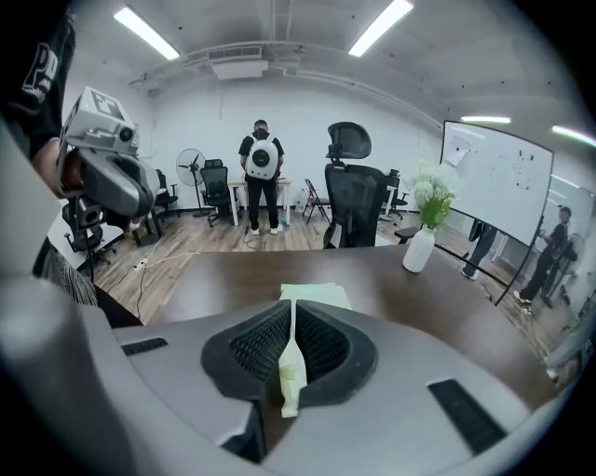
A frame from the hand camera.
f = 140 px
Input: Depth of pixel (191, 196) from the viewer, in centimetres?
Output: 287.9 cm.
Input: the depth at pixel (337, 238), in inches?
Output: 36.3 in.
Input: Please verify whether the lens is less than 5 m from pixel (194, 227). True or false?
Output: True.
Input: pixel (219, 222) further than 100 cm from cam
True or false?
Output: True.
